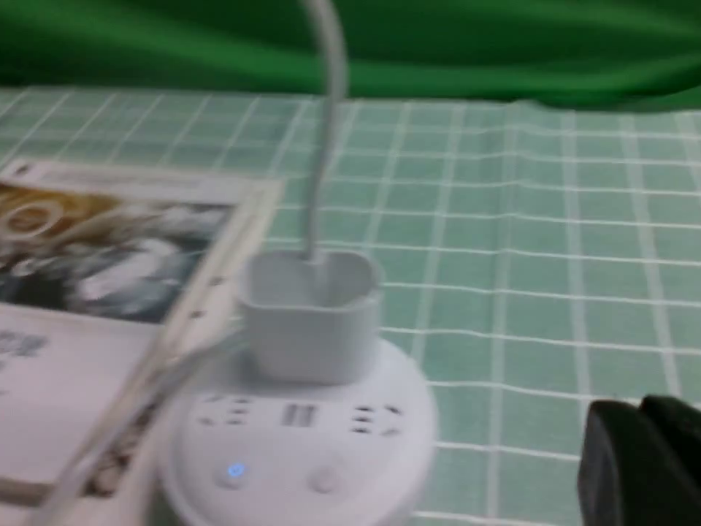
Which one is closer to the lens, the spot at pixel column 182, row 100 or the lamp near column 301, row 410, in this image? The lamp near column 301, row 410
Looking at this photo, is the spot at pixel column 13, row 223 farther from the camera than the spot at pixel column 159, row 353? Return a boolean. True
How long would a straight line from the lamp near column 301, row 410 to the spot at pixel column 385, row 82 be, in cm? 37.4 cm
